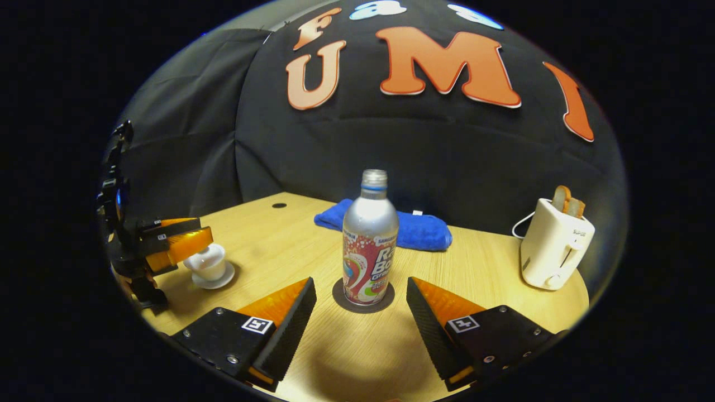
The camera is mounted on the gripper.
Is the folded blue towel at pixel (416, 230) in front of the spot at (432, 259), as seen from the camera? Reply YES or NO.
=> NO.
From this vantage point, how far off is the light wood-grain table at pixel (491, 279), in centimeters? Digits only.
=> 23.0
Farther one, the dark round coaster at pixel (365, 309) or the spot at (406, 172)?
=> spot at (406, 172)
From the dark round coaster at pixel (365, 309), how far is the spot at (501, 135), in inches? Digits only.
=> 17.9
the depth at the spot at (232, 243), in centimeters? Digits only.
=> 33.0
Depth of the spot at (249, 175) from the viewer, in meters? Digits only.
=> 0.657
